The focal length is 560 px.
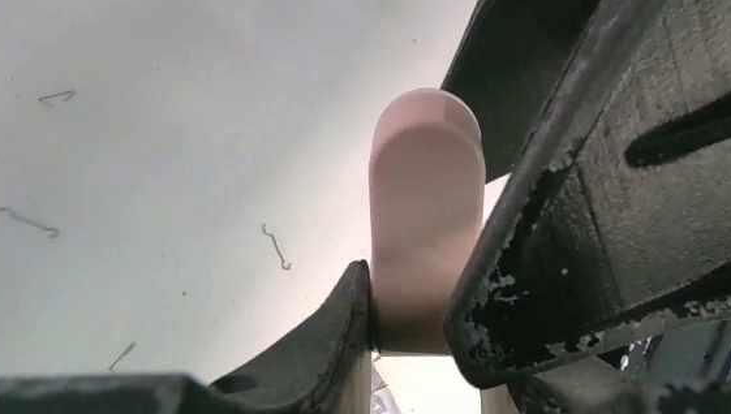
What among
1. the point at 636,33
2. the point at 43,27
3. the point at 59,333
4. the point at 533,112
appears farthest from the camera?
the point at 43,27

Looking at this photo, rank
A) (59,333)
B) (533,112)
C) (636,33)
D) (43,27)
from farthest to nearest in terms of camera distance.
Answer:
(43,27) → (59,333) → (533,112) → (636,33)

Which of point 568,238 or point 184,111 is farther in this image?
point 184,111

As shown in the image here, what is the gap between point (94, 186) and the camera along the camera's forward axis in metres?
0.23

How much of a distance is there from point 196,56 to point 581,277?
223mm

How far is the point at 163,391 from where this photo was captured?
0.04m

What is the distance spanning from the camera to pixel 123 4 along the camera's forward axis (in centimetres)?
25.1

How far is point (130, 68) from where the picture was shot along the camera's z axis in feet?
0.81

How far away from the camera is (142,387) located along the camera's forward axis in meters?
0.04

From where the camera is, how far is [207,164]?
0.24 m

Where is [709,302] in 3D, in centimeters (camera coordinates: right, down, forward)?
(4.3, 1.2, 6.5)

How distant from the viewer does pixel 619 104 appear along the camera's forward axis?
0.193 feet

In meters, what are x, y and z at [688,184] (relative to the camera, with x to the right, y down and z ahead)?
(0.037, -0.003, 0.061)

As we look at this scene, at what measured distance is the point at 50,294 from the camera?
0.22 metres

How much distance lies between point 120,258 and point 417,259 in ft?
0.52

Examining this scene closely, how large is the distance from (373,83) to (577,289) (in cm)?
21.5

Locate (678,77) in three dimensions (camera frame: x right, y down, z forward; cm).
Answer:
(3.4, -1.4, 5.7)

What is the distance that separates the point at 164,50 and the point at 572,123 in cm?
22.6

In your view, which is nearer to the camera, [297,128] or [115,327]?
[115,327]

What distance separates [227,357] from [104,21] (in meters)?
0.15

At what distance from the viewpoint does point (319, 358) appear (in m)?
0.09

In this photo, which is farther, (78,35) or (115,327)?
(78,35)
